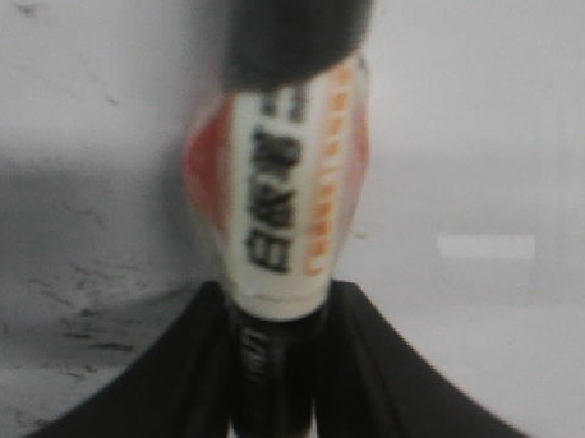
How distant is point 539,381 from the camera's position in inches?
5.77

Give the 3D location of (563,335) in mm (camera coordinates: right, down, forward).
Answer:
(58, 25, 138)

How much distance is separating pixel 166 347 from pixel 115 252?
3.4 centimetres

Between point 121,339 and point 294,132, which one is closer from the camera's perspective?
point 294,132

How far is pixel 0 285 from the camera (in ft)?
0.41

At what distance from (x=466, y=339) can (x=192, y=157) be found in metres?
0.08

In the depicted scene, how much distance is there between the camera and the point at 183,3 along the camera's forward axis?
9.2 centimetres

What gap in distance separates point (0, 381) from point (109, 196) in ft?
0.19

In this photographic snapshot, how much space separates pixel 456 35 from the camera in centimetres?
9.7

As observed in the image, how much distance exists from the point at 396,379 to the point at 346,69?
4.1 cm

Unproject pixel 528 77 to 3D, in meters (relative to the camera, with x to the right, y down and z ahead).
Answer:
(0.038, -0.023, 0.102)

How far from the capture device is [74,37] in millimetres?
95

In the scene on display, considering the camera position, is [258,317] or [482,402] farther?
[482,402]

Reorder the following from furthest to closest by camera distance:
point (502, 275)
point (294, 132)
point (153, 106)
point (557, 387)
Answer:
point (557, 387) → point (502, 275) → point (153, 106) → point (294, 132)

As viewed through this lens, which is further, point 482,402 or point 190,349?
point 482,402

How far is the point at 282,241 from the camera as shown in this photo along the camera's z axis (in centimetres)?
8.8

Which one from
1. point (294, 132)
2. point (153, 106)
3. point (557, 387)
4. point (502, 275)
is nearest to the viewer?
point (294, 132)

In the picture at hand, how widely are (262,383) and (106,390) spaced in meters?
0.03

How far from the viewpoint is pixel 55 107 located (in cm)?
10.2

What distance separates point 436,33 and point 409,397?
0.05 meters

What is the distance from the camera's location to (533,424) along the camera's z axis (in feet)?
0.51

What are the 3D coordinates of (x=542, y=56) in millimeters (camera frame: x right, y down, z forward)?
(40, -26, 100)

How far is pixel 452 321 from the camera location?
13.5 cm
